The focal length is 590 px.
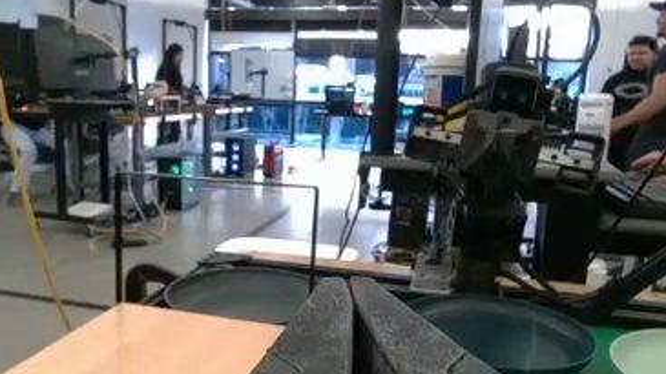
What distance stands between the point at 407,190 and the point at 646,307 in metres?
0.47

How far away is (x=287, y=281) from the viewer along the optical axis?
0.78m

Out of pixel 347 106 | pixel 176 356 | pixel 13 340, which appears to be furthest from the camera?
pixel 347 106

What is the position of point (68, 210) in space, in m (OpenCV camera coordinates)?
(-1.955, 0.174, 4.228)

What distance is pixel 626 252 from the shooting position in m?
1.03

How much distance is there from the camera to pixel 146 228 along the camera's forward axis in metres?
4.13

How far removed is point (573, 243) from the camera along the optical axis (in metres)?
1.05

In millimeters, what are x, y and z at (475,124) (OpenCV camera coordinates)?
(136, -59, 582)

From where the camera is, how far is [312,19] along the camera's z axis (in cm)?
519.7

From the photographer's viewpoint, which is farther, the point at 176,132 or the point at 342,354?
the point at 176,132

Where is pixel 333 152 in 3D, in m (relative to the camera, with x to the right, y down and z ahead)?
(-0.011, -0.282, 4.903)

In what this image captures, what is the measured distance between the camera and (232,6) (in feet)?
17.34

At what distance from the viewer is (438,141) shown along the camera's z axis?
62.4 centimetres

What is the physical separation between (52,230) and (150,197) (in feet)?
2.52

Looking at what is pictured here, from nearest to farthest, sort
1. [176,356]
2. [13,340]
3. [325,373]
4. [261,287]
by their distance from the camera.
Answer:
[325,373], [176,356], [261,287], [13,340]

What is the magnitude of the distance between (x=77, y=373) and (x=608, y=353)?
532 mm

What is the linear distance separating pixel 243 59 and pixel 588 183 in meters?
4.84

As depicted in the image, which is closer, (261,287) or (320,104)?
(261,287)

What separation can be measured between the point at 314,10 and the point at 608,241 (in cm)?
449.1

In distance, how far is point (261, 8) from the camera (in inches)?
207.13

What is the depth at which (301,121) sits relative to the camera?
16.556ft

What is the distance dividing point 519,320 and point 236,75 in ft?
15.71

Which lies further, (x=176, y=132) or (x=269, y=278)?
(x=176, y=132)
